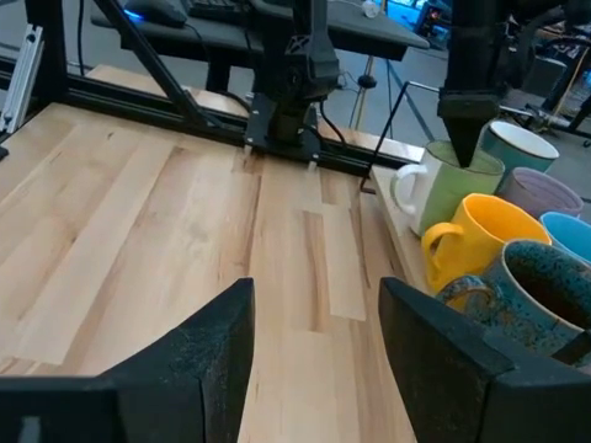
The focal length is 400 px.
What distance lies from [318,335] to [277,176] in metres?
0.284

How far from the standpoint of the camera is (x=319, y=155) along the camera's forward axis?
661mm

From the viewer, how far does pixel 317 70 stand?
563 mm

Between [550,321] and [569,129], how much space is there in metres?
4.527

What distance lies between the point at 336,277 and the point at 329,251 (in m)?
0.044

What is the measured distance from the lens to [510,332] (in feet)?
0.992

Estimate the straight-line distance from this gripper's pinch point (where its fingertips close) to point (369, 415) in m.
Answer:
0.295

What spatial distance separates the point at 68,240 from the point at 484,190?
448 mm

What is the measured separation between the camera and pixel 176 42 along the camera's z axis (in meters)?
0.823

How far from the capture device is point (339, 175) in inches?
26.33

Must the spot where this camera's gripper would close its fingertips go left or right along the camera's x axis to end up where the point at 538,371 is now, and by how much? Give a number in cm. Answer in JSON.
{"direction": "right", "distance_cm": 2.9}

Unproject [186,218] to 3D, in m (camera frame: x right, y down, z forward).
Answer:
(-0.134, -0.004, 0.484)

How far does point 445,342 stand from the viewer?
0.071 meters

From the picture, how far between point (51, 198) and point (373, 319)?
0.390 meters

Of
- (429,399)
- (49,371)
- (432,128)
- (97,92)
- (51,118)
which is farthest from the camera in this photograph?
(432,128)

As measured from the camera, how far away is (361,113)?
4.454ft

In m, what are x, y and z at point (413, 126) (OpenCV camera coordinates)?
(0.950, -0.773, 3.257)

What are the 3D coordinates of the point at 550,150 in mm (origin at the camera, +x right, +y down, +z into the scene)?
(335, -93, 530)

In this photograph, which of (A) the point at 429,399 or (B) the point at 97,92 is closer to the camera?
(A) the point at 429,399

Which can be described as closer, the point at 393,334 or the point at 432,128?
the point at 393,334

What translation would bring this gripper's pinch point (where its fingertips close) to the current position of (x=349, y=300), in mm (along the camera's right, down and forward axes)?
(53, 71, 346)

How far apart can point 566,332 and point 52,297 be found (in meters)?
0.413

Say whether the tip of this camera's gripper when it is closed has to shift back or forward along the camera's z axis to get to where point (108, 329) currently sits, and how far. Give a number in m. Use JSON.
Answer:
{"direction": "forward", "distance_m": 0.236}

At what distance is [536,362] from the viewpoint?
0.207 feet

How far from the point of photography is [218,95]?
2.521 ft

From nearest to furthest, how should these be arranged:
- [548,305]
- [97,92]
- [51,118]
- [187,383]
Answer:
[187,383], [548,305], [51,118], [97,92]

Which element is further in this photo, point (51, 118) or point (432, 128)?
point (432, 128)
